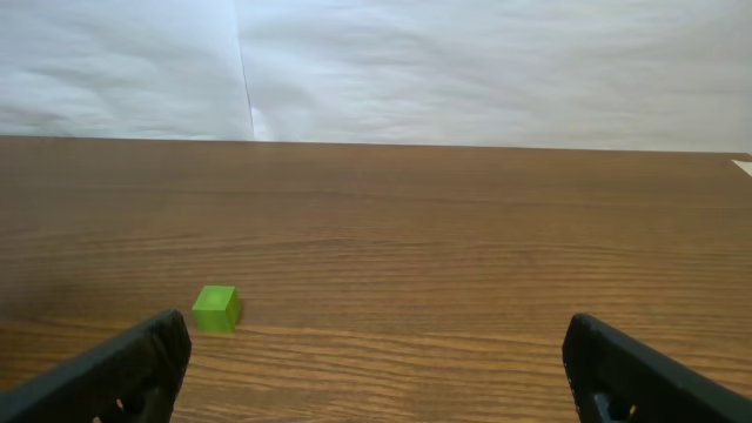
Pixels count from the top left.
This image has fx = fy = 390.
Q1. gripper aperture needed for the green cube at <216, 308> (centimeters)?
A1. The green cube at <216, 308> is roughly 3.8 centimeters across.

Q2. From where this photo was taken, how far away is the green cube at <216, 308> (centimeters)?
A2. Relative to the camera, the green cube at <216, 308> sits at a depth of 29.5 centimeters.

